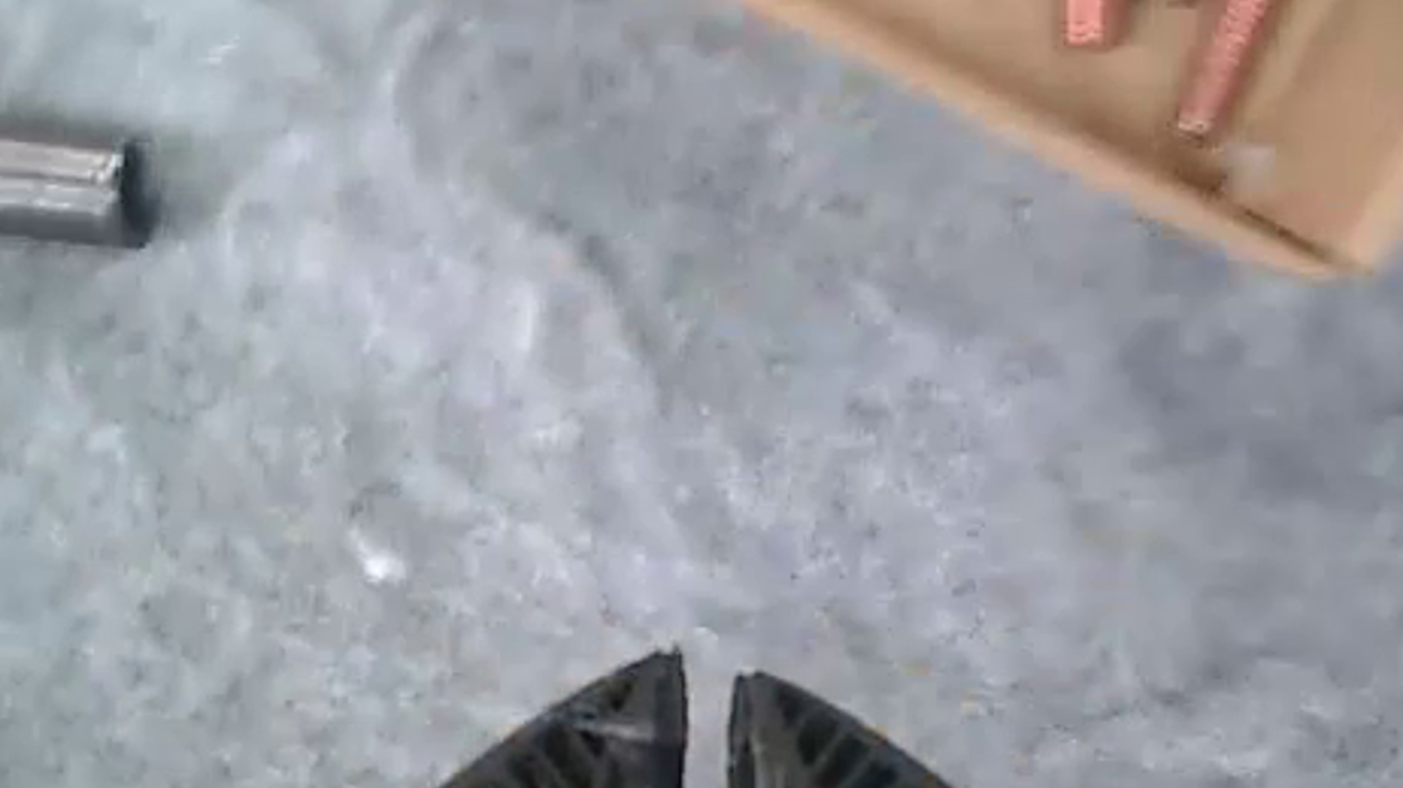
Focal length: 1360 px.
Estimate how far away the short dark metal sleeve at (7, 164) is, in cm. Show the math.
Real size ≈ 1.6 cm
Opposite edges: (0, 232), (12, 126)
Apparent size = √((12 − 0)² + (232 − 126)²) = 107 px
Depth = focal length × real size / apparent size = 1360 × 1.6 / 107 = 20.3 cm
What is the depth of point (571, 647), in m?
0.233
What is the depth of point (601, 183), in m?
0.214
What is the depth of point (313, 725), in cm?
23.5
